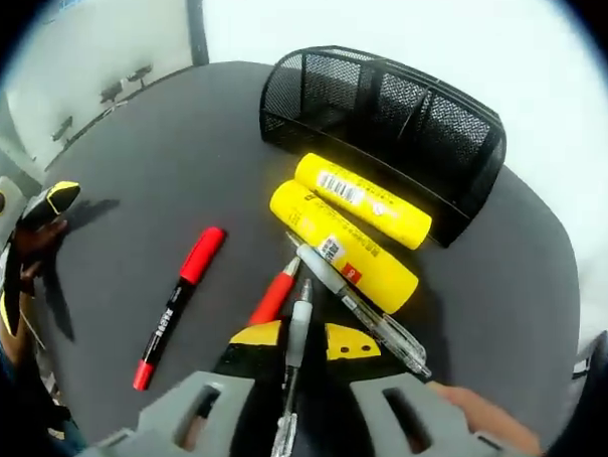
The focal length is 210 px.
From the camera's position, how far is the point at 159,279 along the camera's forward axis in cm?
12.8

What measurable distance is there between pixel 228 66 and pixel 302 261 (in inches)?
24.40

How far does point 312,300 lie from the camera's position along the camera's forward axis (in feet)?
0.422

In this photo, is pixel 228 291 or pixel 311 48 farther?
pixel 311 48

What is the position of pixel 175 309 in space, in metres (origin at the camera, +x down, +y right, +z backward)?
(0.053, -0.084, -0.113)

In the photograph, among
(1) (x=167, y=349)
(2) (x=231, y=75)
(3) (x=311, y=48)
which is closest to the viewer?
(1) (x=167, y=349)

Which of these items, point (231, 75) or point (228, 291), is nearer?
point (228, 291)

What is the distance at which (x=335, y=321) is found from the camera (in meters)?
0.122

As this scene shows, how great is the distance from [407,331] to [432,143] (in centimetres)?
17.7

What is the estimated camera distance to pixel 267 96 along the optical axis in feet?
0.623

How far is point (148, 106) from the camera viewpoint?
31.9cm

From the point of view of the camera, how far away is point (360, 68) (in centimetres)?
16.2

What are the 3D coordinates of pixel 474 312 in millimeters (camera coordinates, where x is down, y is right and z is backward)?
(68, 137, -120)

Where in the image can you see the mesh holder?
(389, 116)

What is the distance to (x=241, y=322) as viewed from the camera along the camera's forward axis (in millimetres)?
118

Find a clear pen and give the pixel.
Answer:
[291, 372]

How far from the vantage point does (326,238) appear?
0.127 metres

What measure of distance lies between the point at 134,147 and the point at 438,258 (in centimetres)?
39.9

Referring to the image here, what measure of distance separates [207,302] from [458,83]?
468mm
